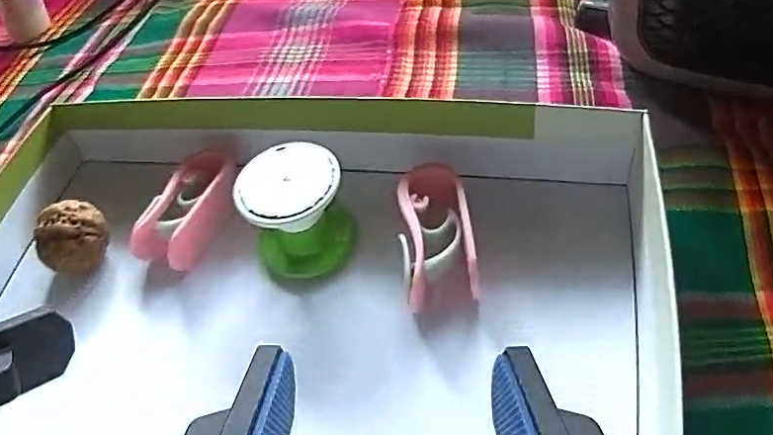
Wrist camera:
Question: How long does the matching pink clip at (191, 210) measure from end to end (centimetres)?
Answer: 4.8 cm

